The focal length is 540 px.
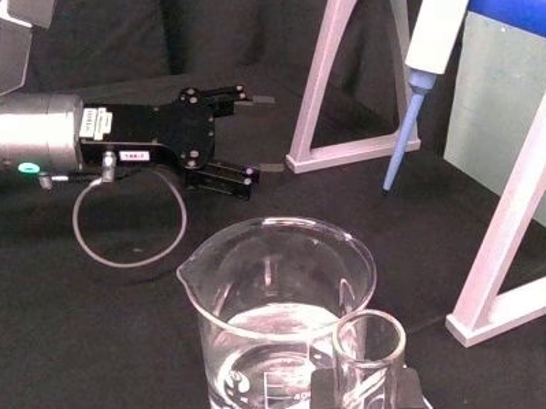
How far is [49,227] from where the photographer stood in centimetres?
50.7

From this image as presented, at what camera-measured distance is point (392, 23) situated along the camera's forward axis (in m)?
0.549

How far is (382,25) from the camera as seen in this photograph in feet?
2.879

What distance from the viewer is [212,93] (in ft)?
1.498

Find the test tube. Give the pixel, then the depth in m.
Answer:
(366, 404), 0.137 m

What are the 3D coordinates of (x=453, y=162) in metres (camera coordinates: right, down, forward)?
(0.344, -0.081, 0.999)

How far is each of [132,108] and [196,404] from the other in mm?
225

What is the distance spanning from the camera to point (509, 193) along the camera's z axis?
33.2cm

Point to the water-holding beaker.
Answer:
(277, 323)

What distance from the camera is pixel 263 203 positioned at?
53.7 centimetres

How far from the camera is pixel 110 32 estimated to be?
30.56 inches

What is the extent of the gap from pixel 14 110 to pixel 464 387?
0.361m

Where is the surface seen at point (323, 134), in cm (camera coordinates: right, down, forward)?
(6.4, -8.7, 67.3)

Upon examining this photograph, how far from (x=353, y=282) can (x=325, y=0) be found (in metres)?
0.678

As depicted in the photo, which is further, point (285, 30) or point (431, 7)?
point (285, 30)

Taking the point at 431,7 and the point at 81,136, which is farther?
the point at 81,136

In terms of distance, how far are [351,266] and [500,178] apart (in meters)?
0.710

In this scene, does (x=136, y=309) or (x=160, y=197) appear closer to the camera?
(x=136, y=309)

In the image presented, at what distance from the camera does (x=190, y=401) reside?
344 millimetres
